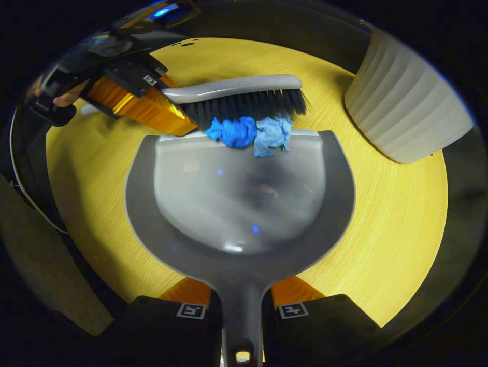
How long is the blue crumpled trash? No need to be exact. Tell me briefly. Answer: Maybe 0.05 metres.
